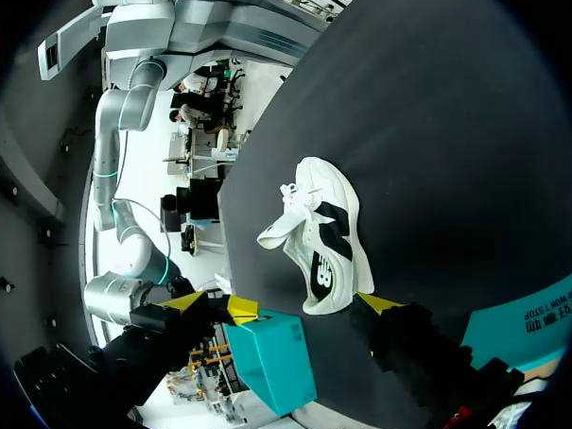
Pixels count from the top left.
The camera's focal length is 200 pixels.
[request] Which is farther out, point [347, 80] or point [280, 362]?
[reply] point [280, 362]
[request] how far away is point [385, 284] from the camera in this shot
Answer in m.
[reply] 0.288
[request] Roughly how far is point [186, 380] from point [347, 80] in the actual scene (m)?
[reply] 3.815
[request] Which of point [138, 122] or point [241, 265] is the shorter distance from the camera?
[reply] point [138, 122]
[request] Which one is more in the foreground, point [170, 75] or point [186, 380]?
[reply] point [170, 75]
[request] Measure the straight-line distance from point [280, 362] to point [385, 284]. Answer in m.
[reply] 0.339
